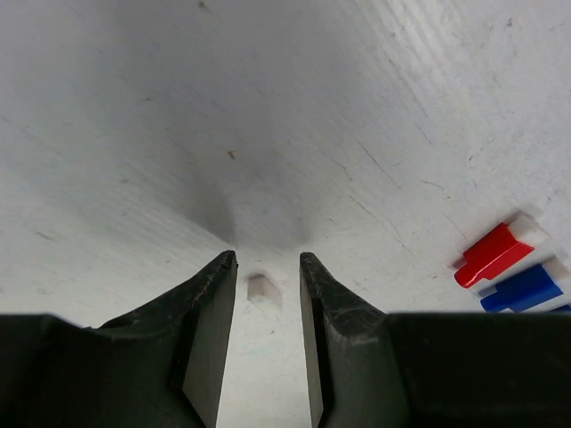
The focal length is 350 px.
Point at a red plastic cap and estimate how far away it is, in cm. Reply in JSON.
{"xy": [498, 250], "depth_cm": 14.9}
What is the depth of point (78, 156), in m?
0.125
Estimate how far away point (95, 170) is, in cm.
13.0
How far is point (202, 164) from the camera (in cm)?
12.8
